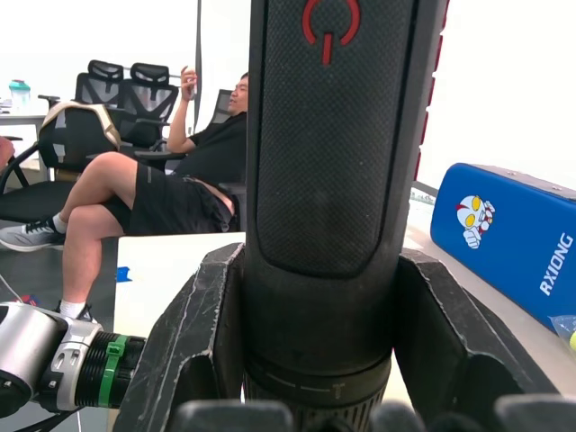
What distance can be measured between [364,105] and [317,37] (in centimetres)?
1.3

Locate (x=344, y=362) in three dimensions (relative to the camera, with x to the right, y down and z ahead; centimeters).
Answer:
(1.1, 3.1, 7.3)

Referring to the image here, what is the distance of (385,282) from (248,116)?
0.042m

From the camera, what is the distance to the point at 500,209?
0.620m

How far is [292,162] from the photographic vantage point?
0.202ft

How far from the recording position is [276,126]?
0.200 feet

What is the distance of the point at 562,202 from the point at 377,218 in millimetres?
606

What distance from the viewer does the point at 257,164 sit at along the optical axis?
0.064m

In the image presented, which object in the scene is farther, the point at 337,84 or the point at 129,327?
the point at 129,327

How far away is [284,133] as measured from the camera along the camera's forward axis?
61 mm

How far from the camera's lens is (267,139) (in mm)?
62

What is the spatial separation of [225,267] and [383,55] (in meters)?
0.049

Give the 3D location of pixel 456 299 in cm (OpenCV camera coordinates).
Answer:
(3.0, 1.6, 6.4)

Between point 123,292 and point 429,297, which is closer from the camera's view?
point 429,297

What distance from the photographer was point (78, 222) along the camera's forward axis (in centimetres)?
132.6

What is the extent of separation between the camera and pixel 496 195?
632 millimetres

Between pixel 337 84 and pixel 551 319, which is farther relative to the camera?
pixel 551 319
